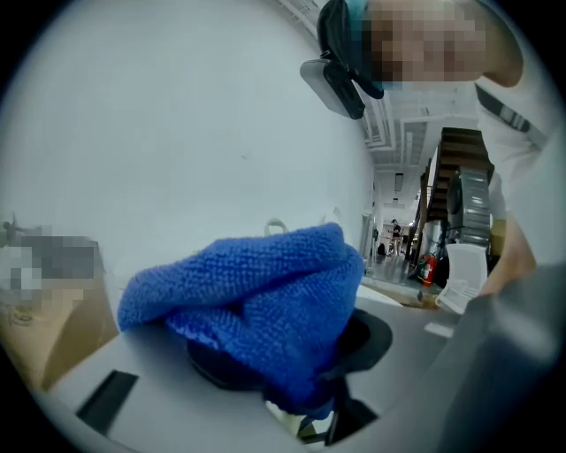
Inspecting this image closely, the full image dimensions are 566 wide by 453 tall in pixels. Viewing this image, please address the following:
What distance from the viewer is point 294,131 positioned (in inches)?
25.62

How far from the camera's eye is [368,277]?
1.666 m

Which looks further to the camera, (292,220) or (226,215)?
(292,220)

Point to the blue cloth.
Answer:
[257, 293]

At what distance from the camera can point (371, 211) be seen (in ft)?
6.160

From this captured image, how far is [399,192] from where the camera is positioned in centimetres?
374.3

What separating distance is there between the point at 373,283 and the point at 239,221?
1983 mm

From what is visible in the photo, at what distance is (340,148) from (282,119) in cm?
81.2

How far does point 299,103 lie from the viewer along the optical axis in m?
0.654

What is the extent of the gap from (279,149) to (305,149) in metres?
0.230

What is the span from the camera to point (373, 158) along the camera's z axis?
2.650 metres

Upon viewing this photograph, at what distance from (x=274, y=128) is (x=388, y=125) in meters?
2.160

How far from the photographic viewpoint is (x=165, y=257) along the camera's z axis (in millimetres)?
316

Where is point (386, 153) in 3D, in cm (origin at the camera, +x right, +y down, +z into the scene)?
(227.7, -160.2, 230.9)

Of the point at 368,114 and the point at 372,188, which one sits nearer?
the point at 368,114

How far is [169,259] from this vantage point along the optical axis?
0.324 meters

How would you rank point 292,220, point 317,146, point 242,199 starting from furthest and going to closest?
1. point 317,146
2. point 292,220
3. point 242,199

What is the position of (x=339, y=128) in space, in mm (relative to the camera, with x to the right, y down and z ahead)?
(538, -949, 1081)
